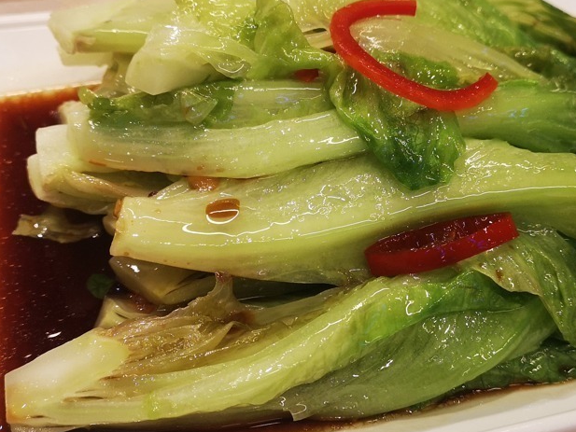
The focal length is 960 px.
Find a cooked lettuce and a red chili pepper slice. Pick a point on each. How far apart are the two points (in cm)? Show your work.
Cooked lettuce: at (341, 178), depth: about 25.4 cm
Red chili pepper slice: at (389, 74), depth: about 25.2 cm
Difference in the image plane: about 3.0 cm
Depth difference = 25.4 - 25.2 = 0.2 cm
Straight-line distance = sqrt(difference in the image plane^2 + depth difference^2) = sqrt(3.0^2 + 0.2^2) = 3.0 cm
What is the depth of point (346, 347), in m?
0.24
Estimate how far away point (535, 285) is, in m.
0.25
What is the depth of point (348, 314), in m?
0.24
